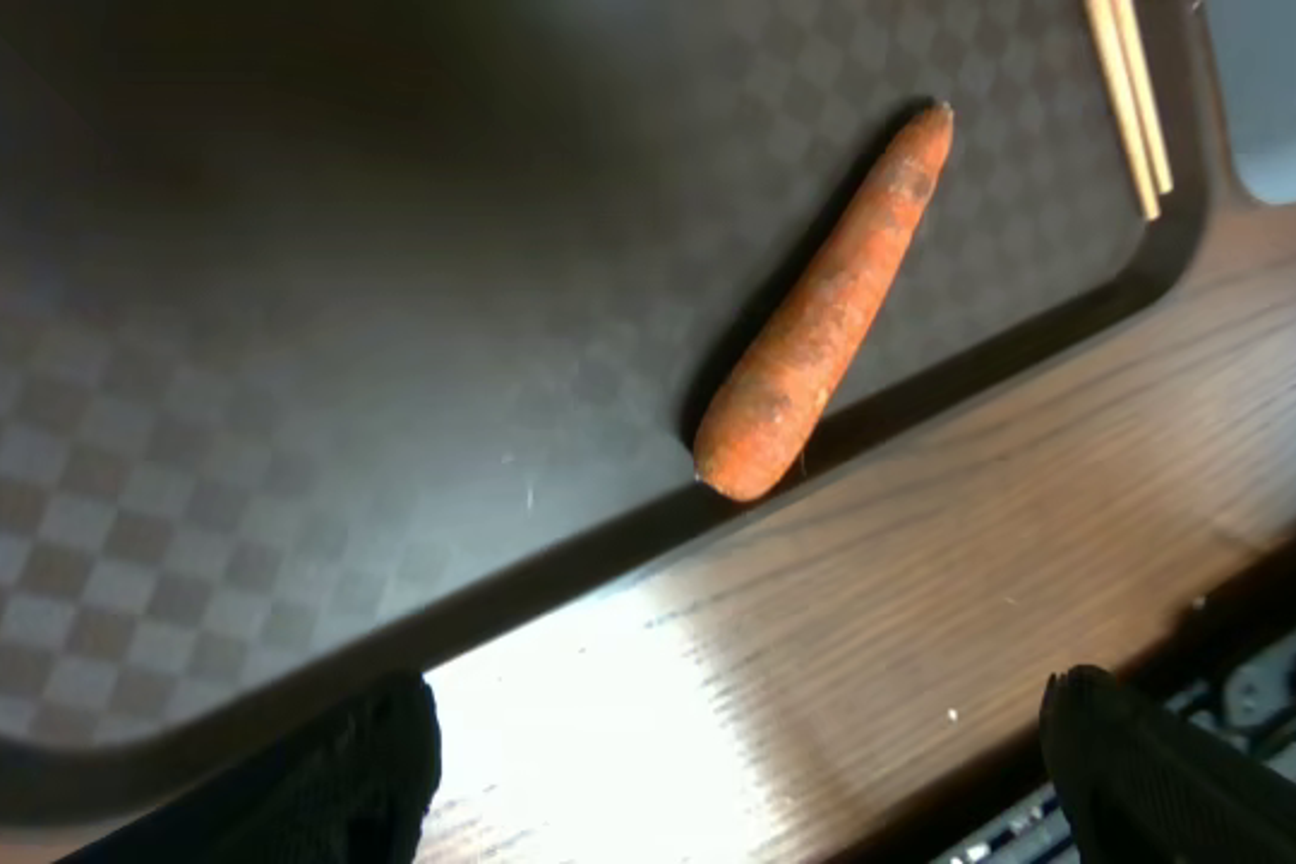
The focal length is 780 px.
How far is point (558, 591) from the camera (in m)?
0.22
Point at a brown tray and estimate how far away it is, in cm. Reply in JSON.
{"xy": [387, 250], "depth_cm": 19.3}
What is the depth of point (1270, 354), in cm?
32.3
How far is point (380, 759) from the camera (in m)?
0.08
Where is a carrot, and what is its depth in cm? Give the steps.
Position in the image: (788, 373)
Edge pixels: (801, 278), (869, 323)
Apparent span = √((869 − 801)² + (323 − 278)²) = 82 px
Real span ≈ 2.3 cm
Depth = focal length × real span / apparent span = 780 × 2.3 / 82 = 21.9 cm
